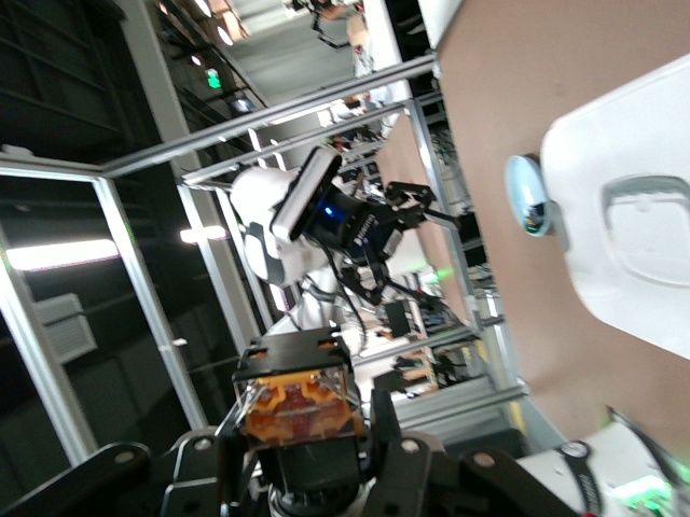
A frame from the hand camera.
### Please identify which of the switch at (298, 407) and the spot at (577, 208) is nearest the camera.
the switch at (298, 407)

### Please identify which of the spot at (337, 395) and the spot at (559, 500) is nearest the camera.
the spot at (559, 500)

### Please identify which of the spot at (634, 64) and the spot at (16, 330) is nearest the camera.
the spot at (634, 64)

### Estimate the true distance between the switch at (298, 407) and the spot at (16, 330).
Roughly 41.3in in a straight line.

